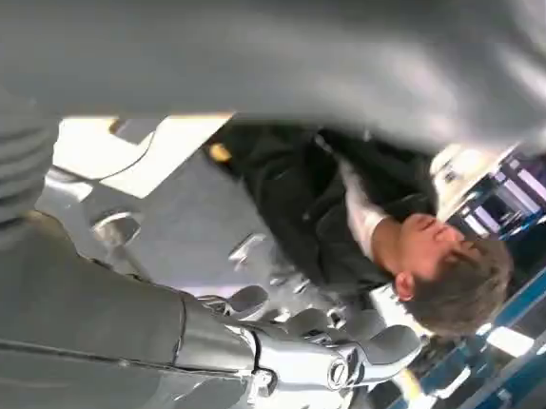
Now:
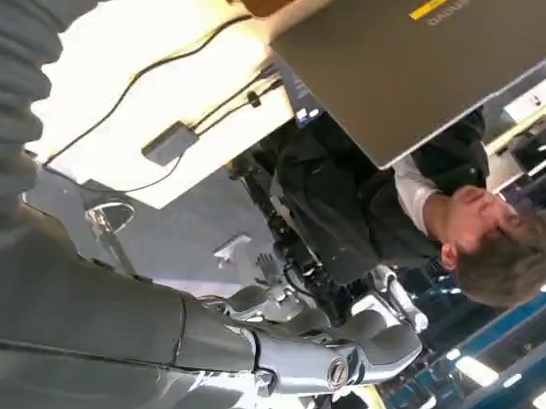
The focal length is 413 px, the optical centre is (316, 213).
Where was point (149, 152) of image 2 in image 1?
[117, 129]
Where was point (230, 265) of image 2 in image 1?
[246, 267]
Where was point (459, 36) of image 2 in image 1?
out of view
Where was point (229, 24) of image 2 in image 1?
out of view
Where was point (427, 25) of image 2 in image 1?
out of view
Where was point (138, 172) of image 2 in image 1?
[111, 154]
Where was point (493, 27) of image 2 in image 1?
out of view
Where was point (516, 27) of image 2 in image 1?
out of view
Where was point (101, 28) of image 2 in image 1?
out of view
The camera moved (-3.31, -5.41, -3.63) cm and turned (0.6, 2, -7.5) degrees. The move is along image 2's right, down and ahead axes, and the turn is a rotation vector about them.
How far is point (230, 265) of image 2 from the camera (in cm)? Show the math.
Match in image 1: (246, 267)
Lens distortion: small
Corrected for the turn = (246, 267) rotated by (-0.6, -2, 7.5) degrees = (224, 261)
Disparity in x = 224 - 230 = -6 px, too small to triangulate
Depth: about 361.2 cm
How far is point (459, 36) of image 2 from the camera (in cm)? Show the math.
Match in image 1: out of view, so can't triangulate
Depth: about 42.7 cm
